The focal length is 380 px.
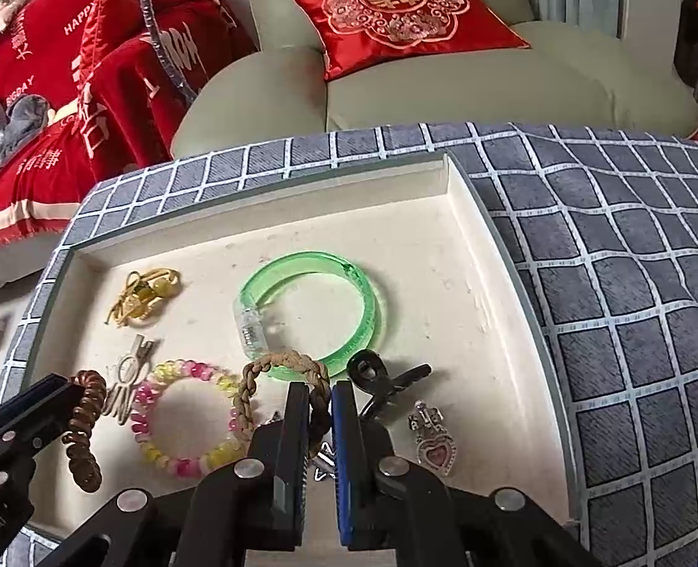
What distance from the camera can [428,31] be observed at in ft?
1.949

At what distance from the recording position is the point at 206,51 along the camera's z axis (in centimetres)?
90.1

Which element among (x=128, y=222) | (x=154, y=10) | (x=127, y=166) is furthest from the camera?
(x=154, y=10)

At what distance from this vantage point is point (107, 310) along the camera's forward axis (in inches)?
9.15

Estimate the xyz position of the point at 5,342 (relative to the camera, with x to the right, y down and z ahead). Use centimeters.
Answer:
(-133.0, 21.8, 100.8)

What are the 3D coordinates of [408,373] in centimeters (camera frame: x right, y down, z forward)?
(2.6, 3.8, 16.0)

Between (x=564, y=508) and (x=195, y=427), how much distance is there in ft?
0.568

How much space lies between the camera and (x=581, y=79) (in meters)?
0.491

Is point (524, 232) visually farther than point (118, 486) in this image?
Yes

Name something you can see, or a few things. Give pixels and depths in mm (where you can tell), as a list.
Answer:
- beige hair clip (130, 372): 193 mm
- cream tray (499, 286): 177 mm
- green bangle (321, 304)
- grey checked cloth (666, 310)
- tan braided bracelet (259, 378)
- black clip (382, 378): 158 mm

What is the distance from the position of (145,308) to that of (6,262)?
3.946 feet

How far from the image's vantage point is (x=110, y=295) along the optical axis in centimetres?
24.1

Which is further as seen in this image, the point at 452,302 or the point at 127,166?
the point at 127,166

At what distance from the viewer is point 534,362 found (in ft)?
0.476

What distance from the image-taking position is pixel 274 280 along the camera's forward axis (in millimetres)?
212

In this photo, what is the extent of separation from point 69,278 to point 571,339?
33.6 centimetres

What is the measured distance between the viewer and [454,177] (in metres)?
0.219

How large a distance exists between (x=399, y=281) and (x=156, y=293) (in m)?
0.152
